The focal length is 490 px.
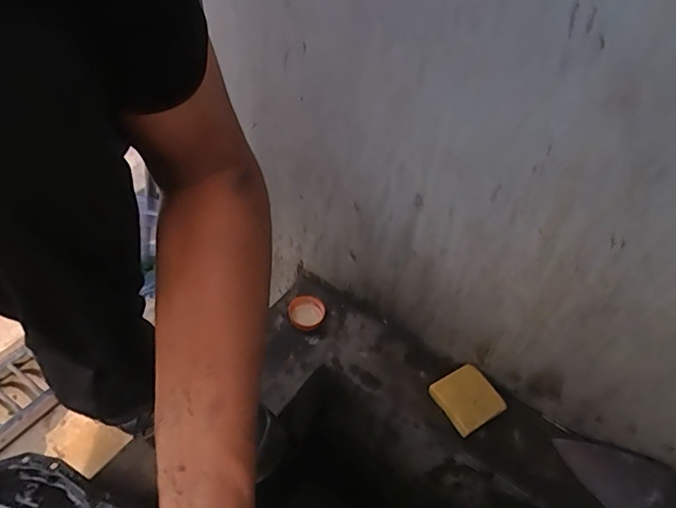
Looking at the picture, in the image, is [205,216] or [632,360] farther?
[632,360]

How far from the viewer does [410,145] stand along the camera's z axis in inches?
21.42

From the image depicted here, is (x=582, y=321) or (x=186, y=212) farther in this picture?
(x=582, y=321)

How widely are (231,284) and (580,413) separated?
1.664ft

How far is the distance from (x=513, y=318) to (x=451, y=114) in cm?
25.4

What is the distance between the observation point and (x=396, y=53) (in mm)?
494

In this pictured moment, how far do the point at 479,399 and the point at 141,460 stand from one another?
42.5 centimetres

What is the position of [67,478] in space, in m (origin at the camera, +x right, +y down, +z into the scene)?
(-0.301, 0.249, 0.544)

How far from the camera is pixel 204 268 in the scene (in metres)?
0.33

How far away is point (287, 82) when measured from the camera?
0.59 metres

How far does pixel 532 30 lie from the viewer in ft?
1.36

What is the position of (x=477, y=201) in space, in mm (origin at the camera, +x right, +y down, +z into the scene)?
(151, -57, 530)

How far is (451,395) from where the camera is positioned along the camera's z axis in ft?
2.12

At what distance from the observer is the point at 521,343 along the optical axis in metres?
0.60

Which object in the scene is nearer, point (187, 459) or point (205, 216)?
point (187, 459)

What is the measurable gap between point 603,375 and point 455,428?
0.630 feet

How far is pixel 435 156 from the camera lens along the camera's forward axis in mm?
532

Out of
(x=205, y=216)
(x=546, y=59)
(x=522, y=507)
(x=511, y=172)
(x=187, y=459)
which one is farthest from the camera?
(x=522, y=507)

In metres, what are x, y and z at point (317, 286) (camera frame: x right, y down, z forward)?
(-0.034, 0.052, 0.791)

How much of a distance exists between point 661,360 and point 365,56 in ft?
1.44

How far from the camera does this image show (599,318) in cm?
51.3

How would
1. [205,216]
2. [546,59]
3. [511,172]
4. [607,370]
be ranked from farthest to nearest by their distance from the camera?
[607,370] > [511,172] > [546,59] > [205,216]

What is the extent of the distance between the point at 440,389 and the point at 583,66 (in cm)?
42.2
